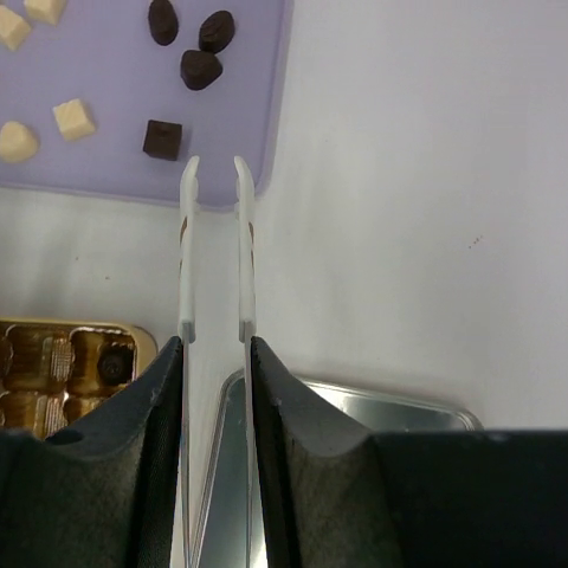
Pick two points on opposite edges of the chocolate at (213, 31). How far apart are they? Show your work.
Real size ≈ 2.8 cm
Endpoints: (200, 31), (234, 31)
Size in pixels = 234 − 200 = 34 px
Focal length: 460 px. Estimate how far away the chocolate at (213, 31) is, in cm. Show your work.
Distance = focal length × real size / size in pixels = 460 × 2.8 / 34 = 37.9 cm
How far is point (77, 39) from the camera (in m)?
0.389
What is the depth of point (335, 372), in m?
0.340
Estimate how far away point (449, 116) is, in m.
0.366
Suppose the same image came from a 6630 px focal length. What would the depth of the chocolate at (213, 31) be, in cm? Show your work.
Distance = focal length × real size / size in pixels = 6630 × 2.8 / 34 = 546.0 cm
